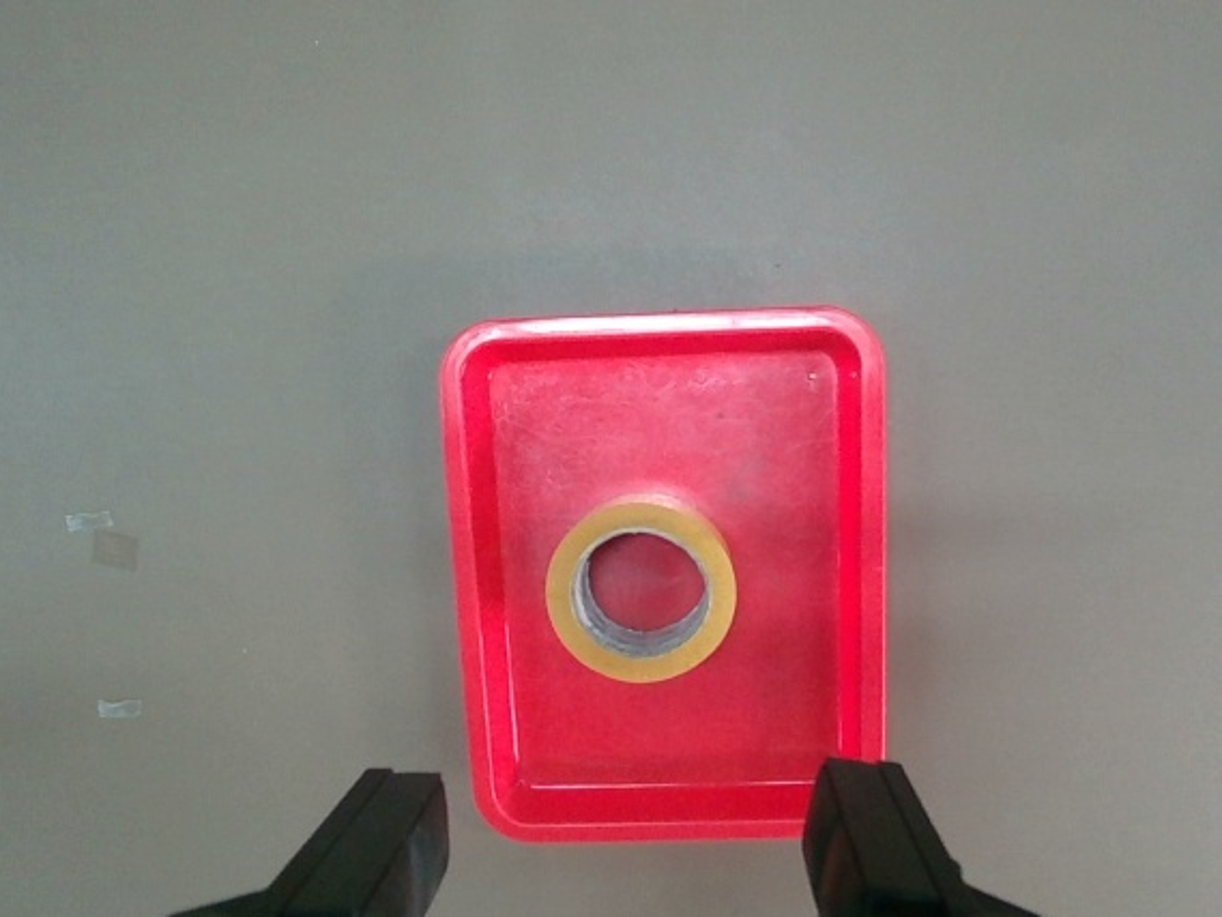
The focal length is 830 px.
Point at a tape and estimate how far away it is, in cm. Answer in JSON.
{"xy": [621, 653], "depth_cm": 50.4}
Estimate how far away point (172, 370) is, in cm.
53.2
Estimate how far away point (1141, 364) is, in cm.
51.1
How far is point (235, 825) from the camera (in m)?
0.58
